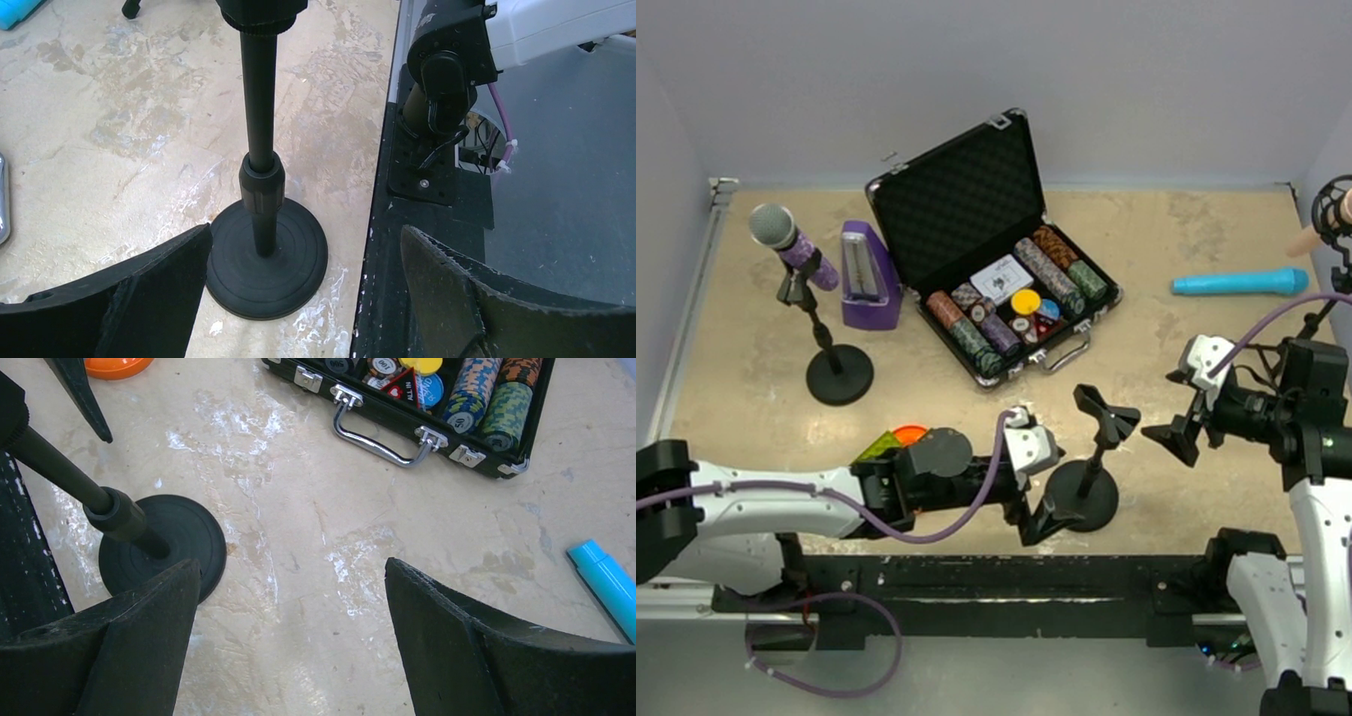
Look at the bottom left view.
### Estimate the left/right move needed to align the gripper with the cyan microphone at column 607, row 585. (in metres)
Probably 0.312 m right.

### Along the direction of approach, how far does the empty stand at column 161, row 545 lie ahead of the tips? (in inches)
4.0 in or so.

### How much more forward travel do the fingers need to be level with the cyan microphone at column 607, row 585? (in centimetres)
About 11.1 cm, forward only.

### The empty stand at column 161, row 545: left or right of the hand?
That's left.

